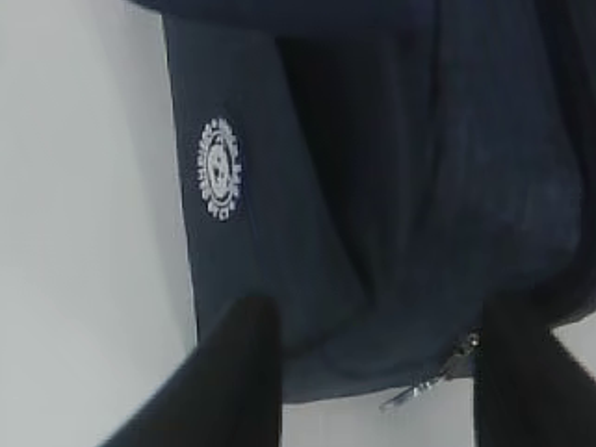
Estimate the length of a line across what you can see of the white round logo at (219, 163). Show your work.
Physical size ≈ 3.5 cm
Endpoints: (219, 117), (219, 219)
Size in the image = 219 − 117 = 102 px
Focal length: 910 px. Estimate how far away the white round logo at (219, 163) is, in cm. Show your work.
Distance from the camera = focal length × physical size / size in the image = 910 × 3.5 / 102 = 31.2 cm
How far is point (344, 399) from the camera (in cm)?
35.5
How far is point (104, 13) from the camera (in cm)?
38.6
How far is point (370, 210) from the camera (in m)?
0.227
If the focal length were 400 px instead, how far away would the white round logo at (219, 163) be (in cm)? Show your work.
Distance from the camera = focal length × physical size / size in the image = 400 × 3.5 / 102 = 13.7 cm
